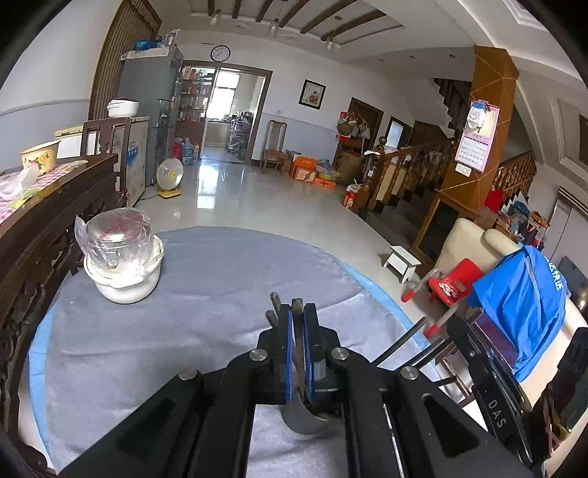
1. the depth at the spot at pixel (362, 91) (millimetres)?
3831 mm.
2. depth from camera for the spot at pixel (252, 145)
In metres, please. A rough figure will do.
4.03 m.
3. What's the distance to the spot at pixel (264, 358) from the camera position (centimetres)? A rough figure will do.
8 cm.
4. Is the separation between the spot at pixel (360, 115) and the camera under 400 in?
Yes.
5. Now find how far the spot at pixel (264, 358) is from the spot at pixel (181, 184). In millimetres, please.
3056 mm.
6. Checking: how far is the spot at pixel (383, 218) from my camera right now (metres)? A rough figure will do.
2.87 m.
